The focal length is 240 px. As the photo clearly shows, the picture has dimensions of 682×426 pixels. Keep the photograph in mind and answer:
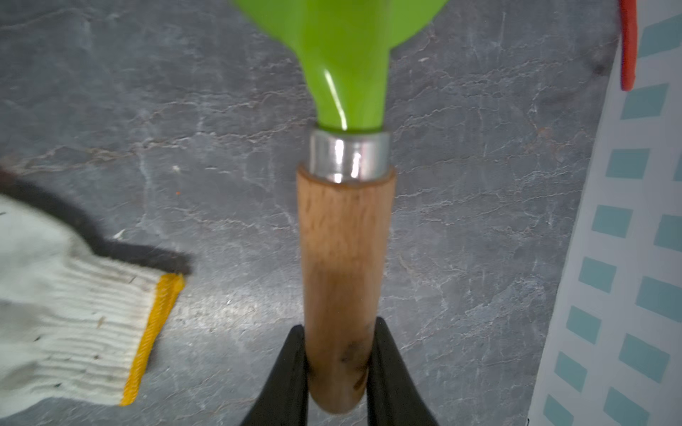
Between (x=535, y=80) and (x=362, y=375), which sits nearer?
(x=362, y=375)

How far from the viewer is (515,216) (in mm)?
218

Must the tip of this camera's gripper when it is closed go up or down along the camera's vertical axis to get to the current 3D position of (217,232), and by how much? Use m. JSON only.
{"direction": "up", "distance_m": 0.035}

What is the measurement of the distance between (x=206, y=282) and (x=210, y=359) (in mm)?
53

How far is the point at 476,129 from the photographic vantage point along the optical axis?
0.192 metres

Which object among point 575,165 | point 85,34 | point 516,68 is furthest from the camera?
point 575,165

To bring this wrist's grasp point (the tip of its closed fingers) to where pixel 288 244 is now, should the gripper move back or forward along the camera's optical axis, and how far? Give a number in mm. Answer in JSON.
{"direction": "forward", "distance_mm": 70}

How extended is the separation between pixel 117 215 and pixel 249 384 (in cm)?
13.8

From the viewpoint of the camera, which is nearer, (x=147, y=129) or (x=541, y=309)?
(x=147, y=129)

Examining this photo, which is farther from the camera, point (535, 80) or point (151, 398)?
point (535, 80)

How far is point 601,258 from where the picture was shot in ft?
0.882

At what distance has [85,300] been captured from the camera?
0.425 ft

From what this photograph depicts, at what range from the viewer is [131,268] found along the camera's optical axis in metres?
0.132

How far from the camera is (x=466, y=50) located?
0.584ft

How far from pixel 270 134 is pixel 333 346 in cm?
12.5

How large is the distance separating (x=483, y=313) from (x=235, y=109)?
264 millimetres

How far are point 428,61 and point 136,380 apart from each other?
27.1 centimetres

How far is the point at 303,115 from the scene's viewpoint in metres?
0.154

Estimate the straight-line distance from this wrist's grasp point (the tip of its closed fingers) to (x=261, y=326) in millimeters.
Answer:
96

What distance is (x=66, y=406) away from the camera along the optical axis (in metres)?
0.146

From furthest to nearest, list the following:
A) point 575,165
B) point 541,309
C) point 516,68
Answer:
point 541,309 > point 575,165 > point 516,68

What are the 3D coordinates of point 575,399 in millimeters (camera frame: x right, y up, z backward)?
(286, -215, -284)

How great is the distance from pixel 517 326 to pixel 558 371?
0.458 feet

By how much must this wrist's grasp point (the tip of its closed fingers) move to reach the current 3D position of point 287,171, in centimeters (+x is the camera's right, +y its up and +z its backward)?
(-3.2, 7.2, -6.2)

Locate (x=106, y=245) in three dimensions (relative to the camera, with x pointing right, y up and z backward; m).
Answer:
(-0.132, -0.021, -0.136)

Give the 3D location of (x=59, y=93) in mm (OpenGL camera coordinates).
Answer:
(-141, 53, -121)

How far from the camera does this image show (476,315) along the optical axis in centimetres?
22.5
